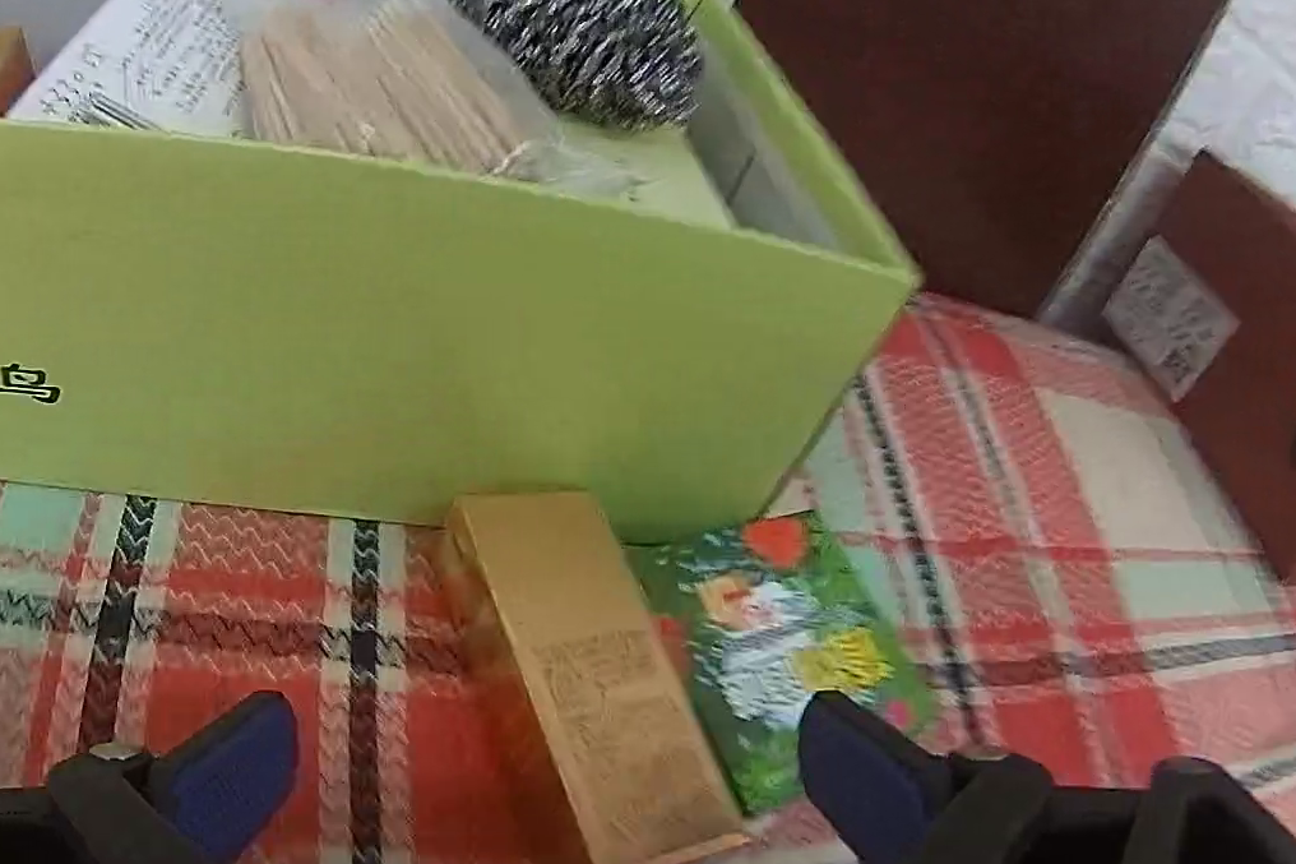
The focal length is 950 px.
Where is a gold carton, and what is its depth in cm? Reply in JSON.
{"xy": [602, 675], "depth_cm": 17.4}
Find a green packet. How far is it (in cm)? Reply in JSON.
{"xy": [781, 636], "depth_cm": 20.0}
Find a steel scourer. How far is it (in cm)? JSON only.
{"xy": [581, 23], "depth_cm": 20.2}
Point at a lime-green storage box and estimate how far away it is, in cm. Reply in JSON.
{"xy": [253, 326], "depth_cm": 15.9}
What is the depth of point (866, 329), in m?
0.18
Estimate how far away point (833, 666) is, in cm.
19.9
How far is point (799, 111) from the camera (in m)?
0.22
